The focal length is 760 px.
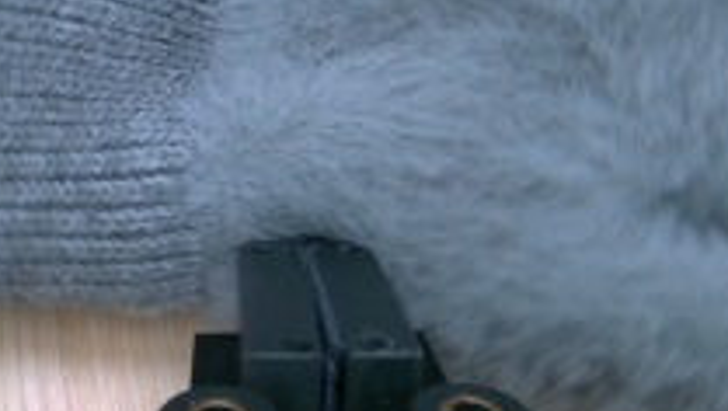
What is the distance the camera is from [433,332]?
9.6 cm

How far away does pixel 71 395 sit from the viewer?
113mm

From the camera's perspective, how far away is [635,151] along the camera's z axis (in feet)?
0.381

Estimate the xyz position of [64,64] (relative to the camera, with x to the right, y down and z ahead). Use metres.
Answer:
(-0.043, -0.021, 0.105)

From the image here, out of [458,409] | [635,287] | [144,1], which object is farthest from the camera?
[144,1]

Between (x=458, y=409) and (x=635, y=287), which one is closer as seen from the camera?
(x=458, y=409)

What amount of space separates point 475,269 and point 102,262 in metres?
0.047

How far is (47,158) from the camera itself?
0.109 m

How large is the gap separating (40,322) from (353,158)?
0.200 feet

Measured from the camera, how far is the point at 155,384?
0.097 metres

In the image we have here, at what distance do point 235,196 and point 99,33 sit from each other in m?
0.035

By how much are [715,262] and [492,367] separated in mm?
28

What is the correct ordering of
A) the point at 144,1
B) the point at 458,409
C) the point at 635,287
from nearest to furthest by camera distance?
the point at 458,409 < the point at 635,287 < the point at 144,1

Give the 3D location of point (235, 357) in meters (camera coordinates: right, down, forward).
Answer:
(-0.015, 0.017, 0.084)

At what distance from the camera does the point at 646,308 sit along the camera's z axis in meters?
0.094

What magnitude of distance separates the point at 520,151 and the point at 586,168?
1.2cm

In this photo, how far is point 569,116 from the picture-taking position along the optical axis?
117mm

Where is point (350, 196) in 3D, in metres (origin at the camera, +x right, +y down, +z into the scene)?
(-0.002, -0.001, 0.095)

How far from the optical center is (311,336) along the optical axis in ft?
0.254

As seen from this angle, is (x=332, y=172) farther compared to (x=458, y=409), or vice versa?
(x=332, y=172)

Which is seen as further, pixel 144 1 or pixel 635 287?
pixel 144 1

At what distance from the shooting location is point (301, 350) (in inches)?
2.99

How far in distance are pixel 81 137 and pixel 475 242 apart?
57 millimetres
